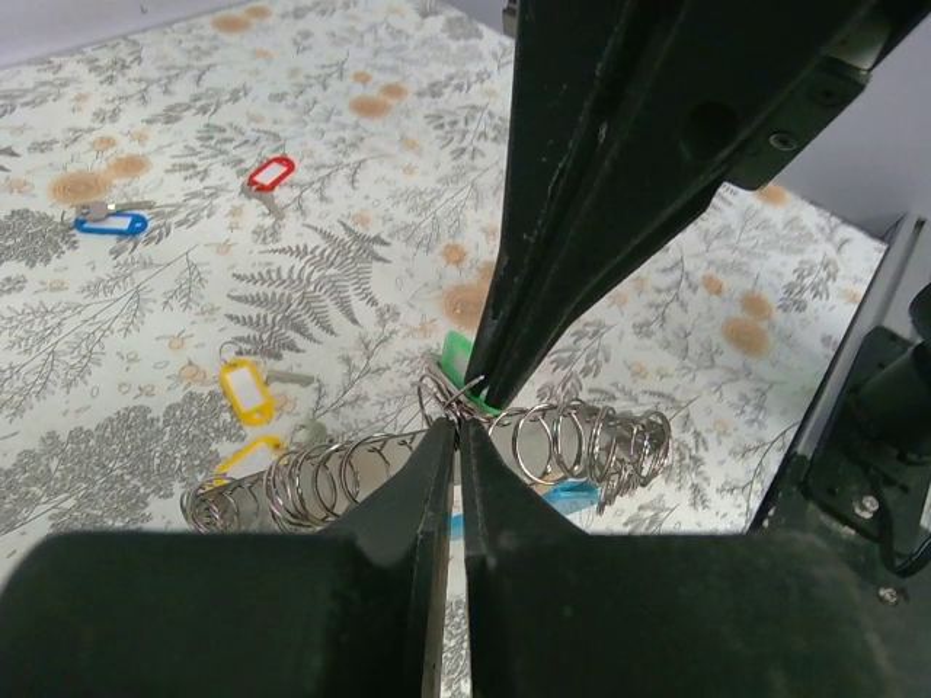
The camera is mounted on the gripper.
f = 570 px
The lateral correction needed for the red tag at (277, 170) is to the left.
The separation between the fingertips and the blue tag at (118, 224) measures 38.3 centimeters.
The side of the gripper that the silver key at (266, 197) is on is the left.
Only counting the approach direction, the red tag at (277, 170) is forward of the fingertip plane by 34.2 centimeters.
